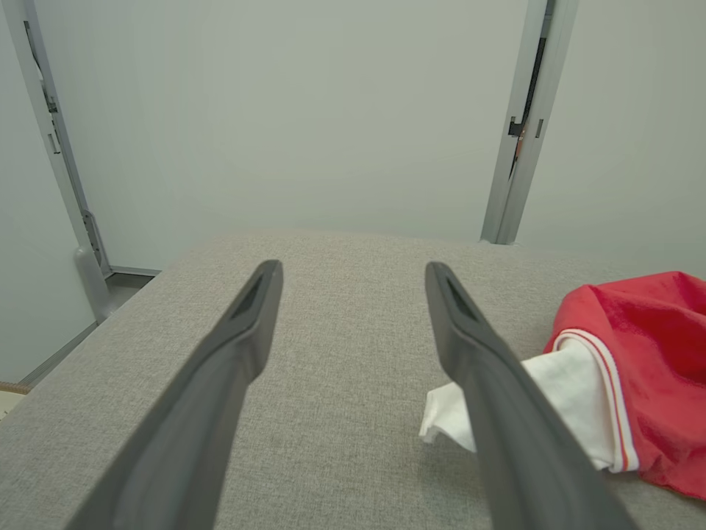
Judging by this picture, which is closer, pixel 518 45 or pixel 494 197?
pixel 518 45

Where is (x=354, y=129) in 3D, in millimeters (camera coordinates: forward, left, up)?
(730, -4, 280)

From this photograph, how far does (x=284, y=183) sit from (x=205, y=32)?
333 millimetres

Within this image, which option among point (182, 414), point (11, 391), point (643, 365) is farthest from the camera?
point (11, 391)

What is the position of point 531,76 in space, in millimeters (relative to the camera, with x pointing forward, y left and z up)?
(651, -331, 350)

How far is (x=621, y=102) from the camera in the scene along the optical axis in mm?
648

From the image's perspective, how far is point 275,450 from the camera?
22.6cm

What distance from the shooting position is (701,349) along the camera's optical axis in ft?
0.836

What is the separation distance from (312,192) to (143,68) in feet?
1.440

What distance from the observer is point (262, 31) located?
2.164ft

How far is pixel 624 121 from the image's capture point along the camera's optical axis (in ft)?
2.174

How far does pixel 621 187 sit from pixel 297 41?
0.705 meters

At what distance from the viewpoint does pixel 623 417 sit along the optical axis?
188 mm

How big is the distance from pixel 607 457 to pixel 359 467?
136 millimetres

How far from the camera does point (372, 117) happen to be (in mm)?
714

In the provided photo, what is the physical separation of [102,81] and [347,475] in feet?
3.025

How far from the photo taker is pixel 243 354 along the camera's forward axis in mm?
78

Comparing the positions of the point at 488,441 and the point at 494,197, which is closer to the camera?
the point at 488,441

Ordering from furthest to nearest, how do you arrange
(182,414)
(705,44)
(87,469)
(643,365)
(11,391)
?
(705,44) → (11,391) → (643,365) → (87,469) → (182,414)

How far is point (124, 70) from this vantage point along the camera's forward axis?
2.369ft

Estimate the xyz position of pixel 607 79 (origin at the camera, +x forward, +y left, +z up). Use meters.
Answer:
(0.633, -0.462, 0.337)

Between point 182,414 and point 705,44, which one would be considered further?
point 705,44

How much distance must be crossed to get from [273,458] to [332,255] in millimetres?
258
